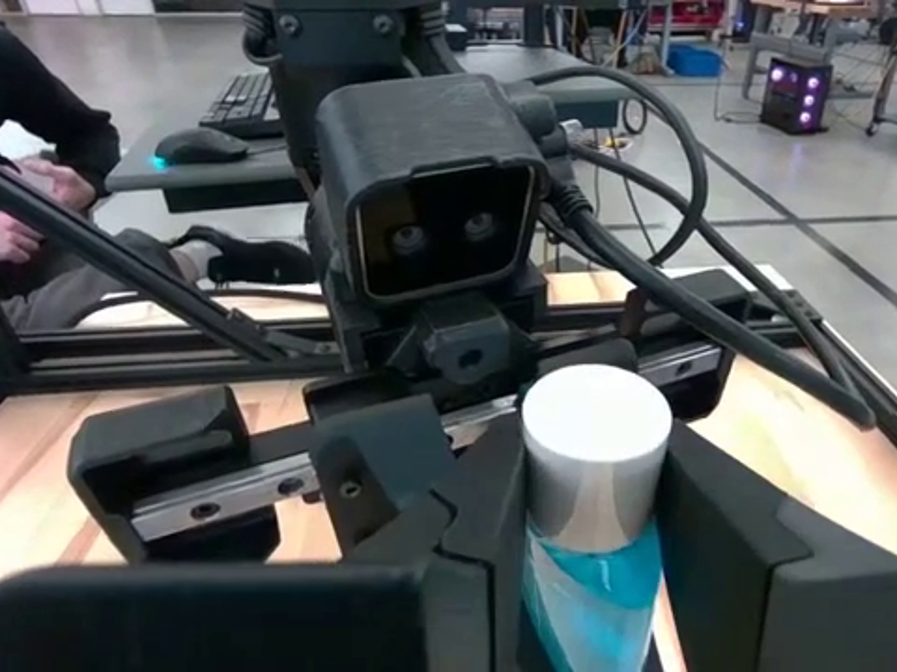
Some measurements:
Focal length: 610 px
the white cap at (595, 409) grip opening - 1.9 centimeters
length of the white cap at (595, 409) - 2.9 centimeters
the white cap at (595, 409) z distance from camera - 9.3 centimeters
